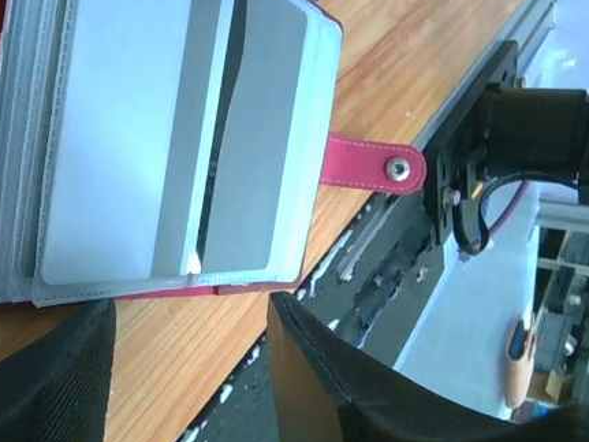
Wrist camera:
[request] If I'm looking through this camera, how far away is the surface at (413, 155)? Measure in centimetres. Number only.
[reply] 26
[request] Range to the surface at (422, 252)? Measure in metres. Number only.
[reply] 0.38
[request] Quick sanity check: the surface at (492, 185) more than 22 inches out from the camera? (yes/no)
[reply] no
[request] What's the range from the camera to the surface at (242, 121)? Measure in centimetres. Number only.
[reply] 17
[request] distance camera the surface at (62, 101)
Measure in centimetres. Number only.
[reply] 11
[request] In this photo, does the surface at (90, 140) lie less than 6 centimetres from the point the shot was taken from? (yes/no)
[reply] no
